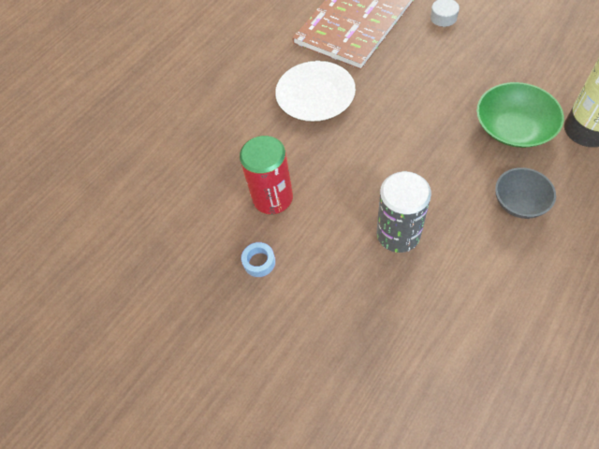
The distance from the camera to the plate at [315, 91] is 94.7 cm.
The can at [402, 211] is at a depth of 67.7 cm.
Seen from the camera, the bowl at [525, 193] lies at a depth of 80.8 cm.
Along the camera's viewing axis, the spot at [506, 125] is 87.3 cm out.
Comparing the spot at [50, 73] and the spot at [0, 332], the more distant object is the spot at [50, 73].
